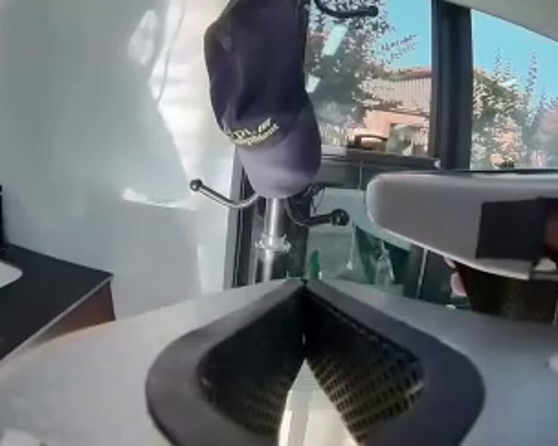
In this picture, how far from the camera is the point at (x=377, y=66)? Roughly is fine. Estimated at 85 centimetres.
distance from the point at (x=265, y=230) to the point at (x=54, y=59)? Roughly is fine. Around 75 centimetres.
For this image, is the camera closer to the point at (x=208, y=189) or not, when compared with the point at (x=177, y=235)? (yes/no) yes
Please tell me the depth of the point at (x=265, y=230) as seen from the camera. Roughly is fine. That's 42 centimetres.
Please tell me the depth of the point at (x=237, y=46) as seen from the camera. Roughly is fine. About 25 centimetres from the camera.
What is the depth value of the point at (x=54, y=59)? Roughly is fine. Roughly 55 centimetres.
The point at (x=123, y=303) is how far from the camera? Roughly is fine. Estimated at 72 centimetres.
